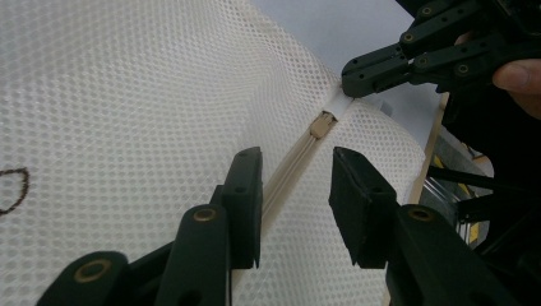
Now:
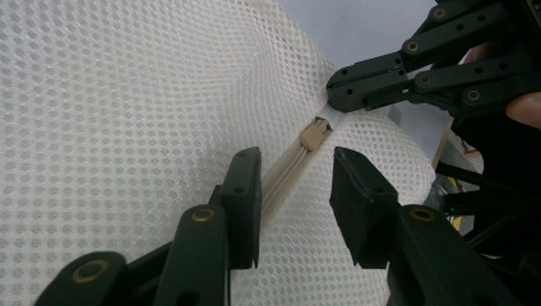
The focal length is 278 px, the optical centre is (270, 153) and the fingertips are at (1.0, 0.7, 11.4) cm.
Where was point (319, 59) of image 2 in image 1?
[321, 67]
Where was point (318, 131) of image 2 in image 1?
[324, 123]
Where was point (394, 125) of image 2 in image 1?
[387, 116]
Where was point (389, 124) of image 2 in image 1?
[382, 115]
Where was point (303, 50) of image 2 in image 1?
[307, 61]
